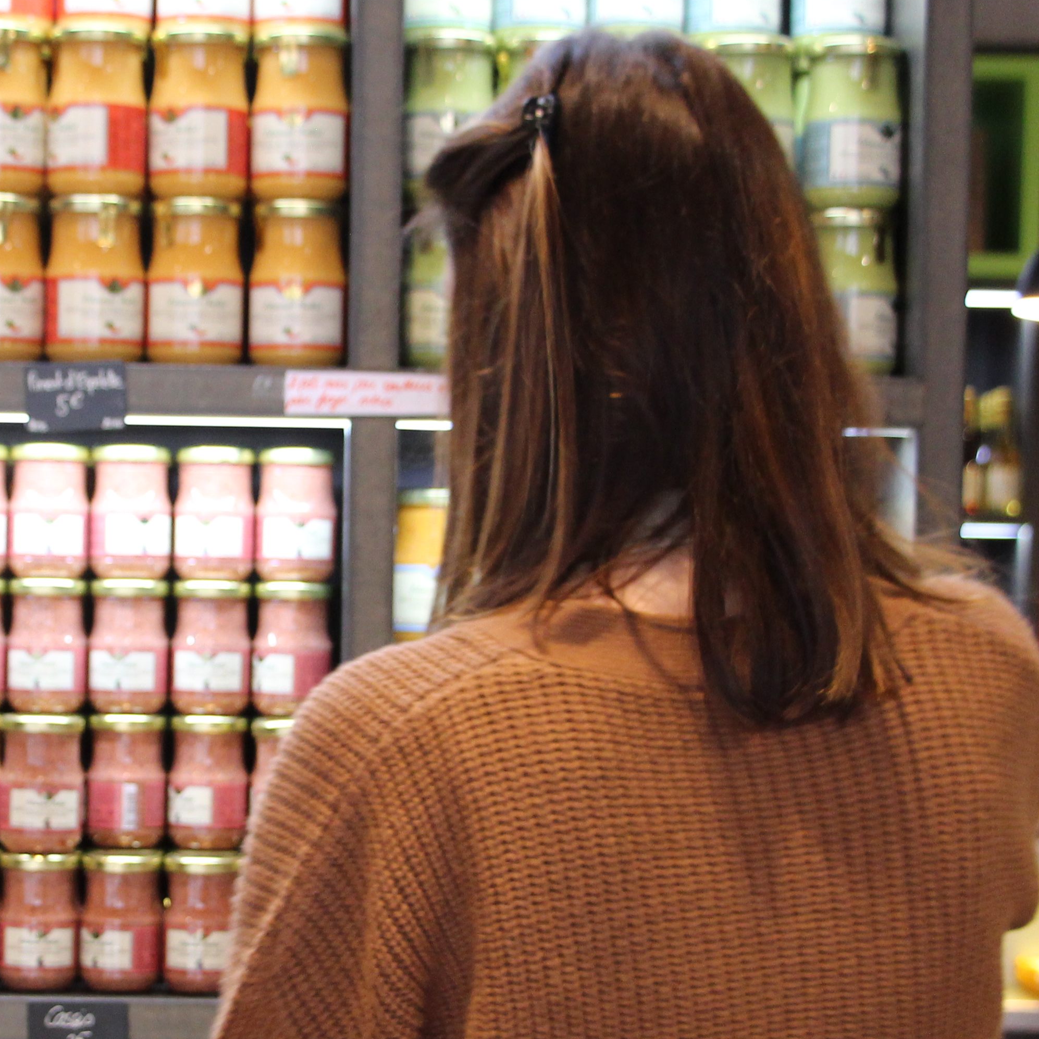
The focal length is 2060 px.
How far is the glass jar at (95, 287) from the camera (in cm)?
227.0
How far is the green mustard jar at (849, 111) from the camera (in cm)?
227.3
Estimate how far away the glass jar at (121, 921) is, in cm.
228.1
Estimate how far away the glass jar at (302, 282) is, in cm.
226.8
